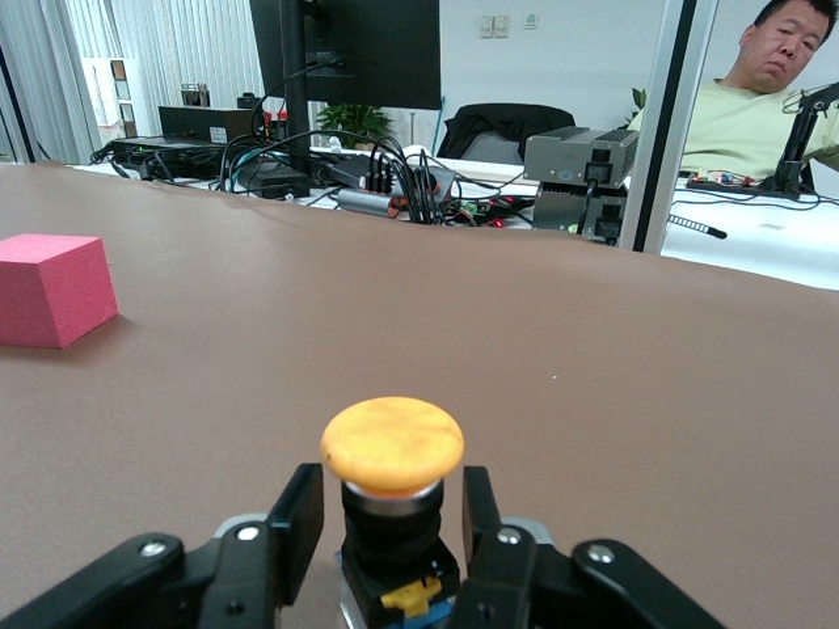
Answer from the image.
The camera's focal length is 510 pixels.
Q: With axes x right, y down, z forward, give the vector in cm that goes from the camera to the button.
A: (-0.8, 3.2, 12.9)
